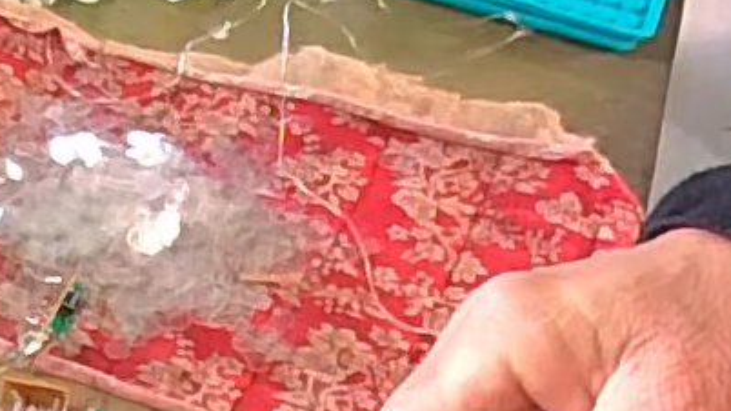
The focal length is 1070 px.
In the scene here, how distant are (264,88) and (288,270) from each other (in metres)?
0.096

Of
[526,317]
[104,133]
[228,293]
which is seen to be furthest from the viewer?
[104,133]

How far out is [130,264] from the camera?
418 mm

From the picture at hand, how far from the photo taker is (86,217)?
1.406 ft

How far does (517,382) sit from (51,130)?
0.285m

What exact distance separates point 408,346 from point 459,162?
101mm

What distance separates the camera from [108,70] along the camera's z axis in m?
0.493

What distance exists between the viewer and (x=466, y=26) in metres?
0.549

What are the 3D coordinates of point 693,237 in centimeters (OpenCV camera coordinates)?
(7.9, 0.8, 26.9)

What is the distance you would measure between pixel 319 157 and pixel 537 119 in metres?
0.103

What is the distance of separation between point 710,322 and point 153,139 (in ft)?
0.918

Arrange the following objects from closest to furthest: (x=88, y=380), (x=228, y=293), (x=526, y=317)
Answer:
1. (x=526, y=317)
2. (x=88, y=380)
3. (x=228, y=293)

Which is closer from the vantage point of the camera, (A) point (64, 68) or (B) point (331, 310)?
(B) point (331, 310)

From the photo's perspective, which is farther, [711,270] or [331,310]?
[331,310]

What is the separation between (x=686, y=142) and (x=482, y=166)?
3.590 feet

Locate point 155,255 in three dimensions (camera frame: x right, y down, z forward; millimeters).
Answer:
(-84, 20, 421)

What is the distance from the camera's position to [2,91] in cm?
47.7

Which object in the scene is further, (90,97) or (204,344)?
(90,97)

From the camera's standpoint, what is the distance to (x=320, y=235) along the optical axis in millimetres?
440

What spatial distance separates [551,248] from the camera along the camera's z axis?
0.448m

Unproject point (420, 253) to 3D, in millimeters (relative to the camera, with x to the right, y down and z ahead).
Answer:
(22, 20, 441)

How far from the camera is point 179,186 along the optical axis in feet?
1.462

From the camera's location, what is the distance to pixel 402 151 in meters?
0.476
